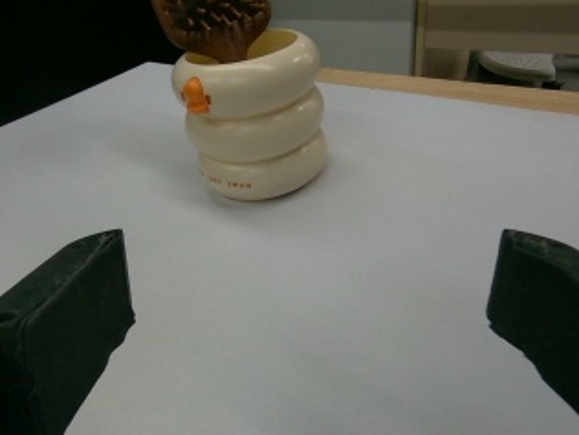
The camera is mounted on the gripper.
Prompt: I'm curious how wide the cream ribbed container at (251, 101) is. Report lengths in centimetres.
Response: 9.5cm

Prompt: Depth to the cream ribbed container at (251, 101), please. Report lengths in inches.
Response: 9.6in

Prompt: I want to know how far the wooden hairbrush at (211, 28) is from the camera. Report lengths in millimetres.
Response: 262mm

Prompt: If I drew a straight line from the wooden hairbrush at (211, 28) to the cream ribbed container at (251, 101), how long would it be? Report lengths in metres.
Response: 0.063m

